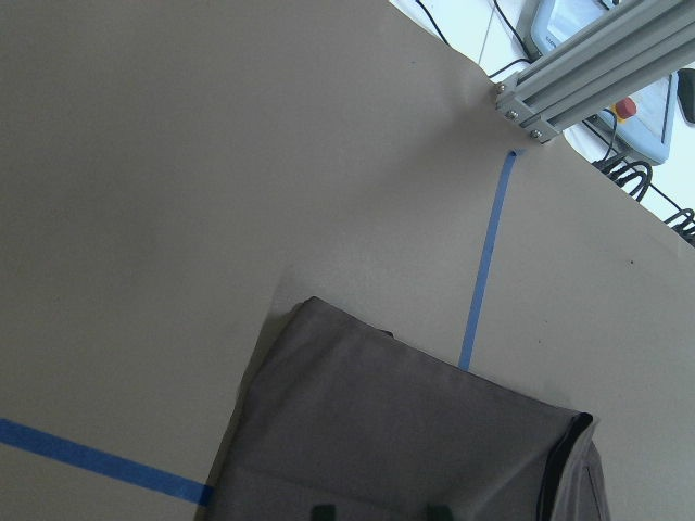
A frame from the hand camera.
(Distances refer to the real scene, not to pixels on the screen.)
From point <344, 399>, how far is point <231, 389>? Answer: Roughly 7 cm.
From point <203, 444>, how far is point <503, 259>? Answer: Roughly 28 cm.
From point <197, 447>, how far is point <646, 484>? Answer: Roughly 41 cm.
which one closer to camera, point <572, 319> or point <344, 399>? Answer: Point <344, 399>.
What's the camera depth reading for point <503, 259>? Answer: Roughly 43 cm.
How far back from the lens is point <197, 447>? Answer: Roughly 28 cm.
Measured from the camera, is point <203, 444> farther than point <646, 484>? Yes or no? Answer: No.
